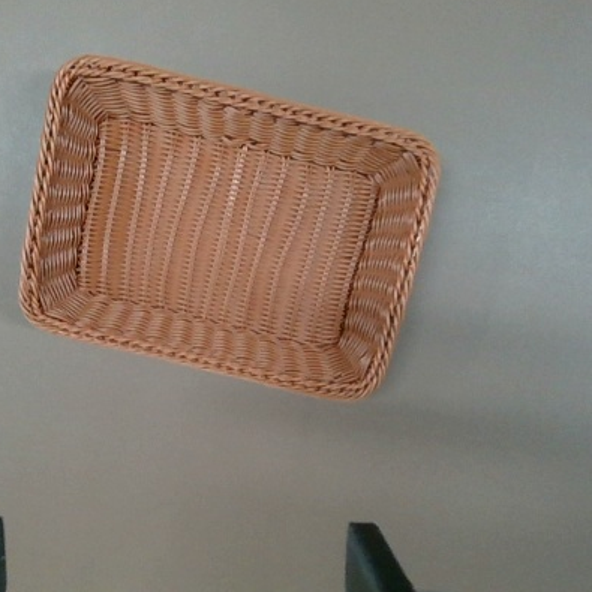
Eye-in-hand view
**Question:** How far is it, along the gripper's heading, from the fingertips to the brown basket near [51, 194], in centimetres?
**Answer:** approx. 37.8 cm

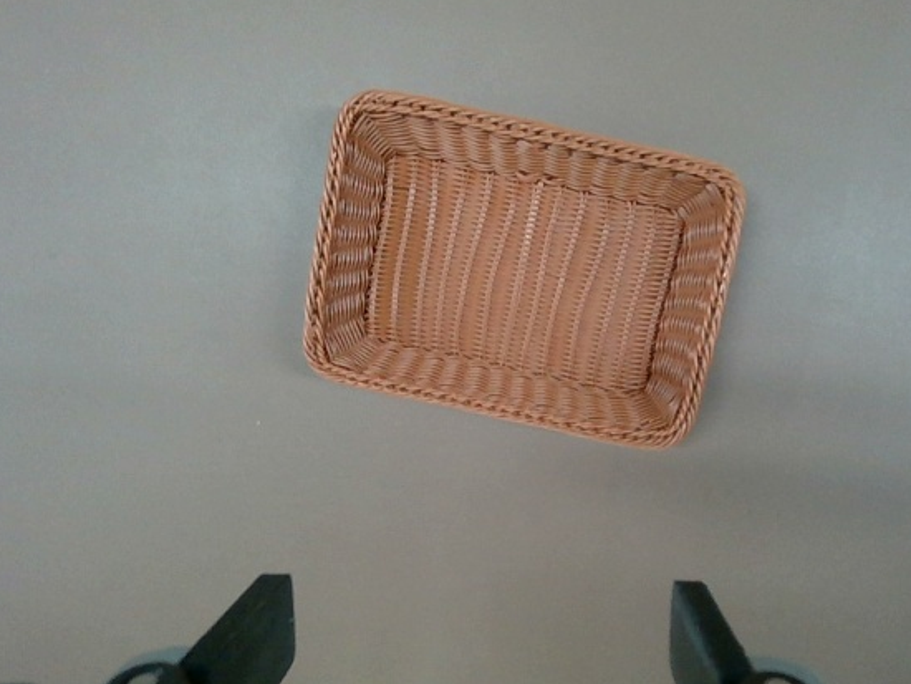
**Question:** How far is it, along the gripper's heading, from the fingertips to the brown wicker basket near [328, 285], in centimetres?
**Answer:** approx. 39.5 cm

